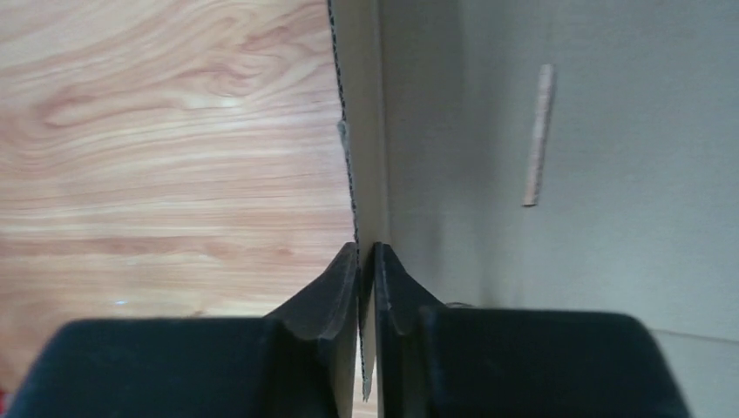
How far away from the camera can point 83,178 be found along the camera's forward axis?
0.789 feet

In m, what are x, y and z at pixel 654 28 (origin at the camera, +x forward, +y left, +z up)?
(0.124, -0.097, 0.060)

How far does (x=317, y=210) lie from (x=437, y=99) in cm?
8.4

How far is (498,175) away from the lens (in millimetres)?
163

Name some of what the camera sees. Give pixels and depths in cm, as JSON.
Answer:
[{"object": "wooden table", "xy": [174, 131], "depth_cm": 20.1}, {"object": "unfolded cardboard box blank", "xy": [610, 174], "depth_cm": 15.0}]

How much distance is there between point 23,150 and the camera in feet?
0.800

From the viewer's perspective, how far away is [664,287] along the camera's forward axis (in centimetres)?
16.5

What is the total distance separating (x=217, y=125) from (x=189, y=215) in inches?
2.67

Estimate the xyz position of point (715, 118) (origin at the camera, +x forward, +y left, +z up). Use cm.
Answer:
(13.1, -12.4, 3.1)

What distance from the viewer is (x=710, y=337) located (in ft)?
0.555

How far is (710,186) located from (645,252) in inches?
1.38

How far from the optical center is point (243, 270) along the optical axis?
9.39 inches

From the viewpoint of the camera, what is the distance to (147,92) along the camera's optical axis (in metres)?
0.195

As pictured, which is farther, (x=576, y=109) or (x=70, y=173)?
(x=70, y=173)

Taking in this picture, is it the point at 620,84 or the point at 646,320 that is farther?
the point at 646,320

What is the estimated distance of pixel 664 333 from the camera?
17.5cm

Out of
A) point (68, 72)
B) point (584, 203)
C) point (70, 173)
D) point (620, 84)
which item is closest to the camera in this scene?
point (620, 84)

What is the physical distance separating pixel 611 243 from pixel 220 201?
20.0 cm
